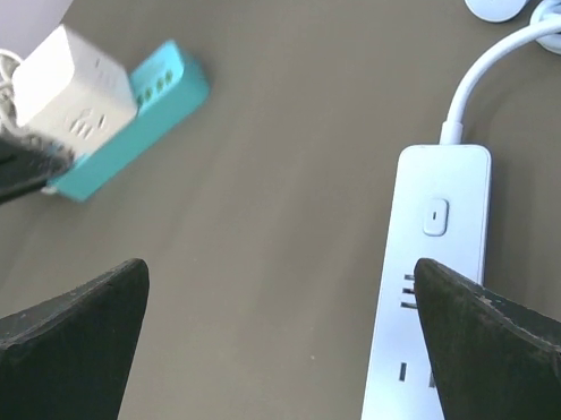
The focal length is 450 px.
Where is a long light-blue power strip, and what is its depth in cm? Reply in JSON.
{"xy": [170, 86], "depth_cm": 33.4}
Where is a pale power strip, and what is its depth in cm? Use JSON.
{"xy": [440, 211], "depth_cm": 20.6}
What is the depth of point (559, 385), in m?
0.071
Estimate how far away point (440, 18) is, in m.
0.274
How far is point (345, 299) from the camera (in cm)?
24.4
